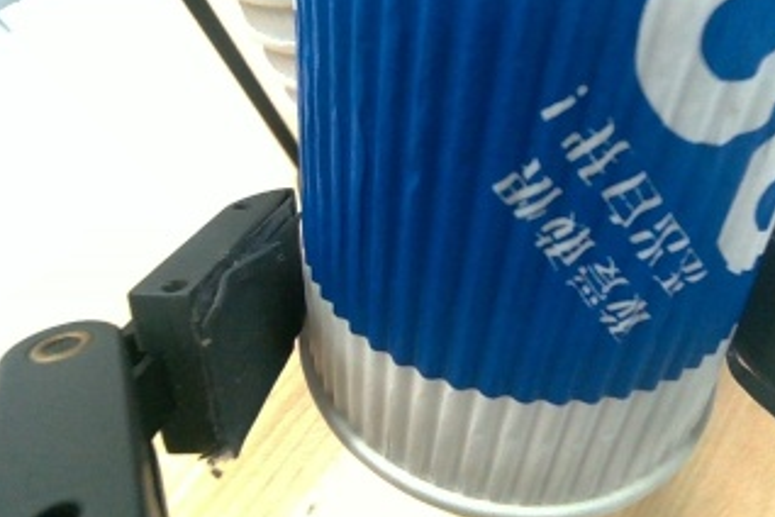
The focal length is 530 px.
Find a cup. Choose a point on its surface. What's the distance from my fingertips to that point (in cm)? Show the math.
Where the fingertips would meet: at (491, 206), depth ~ 10.8 cm
Cup: at (564, 86), depth ~ 5.1 cm
Ahead = object depth - fingertip depth = 5.1 - 10.8 = -5.7 cm
Right of the fingertips ~ 0.5 cm
Down from the fingertips ~ -0.9 cm
Distance = sqrt(ahead**2 + right**2 + down**2) = sqrt((-5.7)**2 + 0.5**2 + (-0.9)**2) = 5.8 cm
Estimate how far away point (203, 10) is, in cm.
15.7
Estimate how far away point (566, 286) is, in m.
0.06
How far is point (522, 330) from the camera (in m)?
0.06
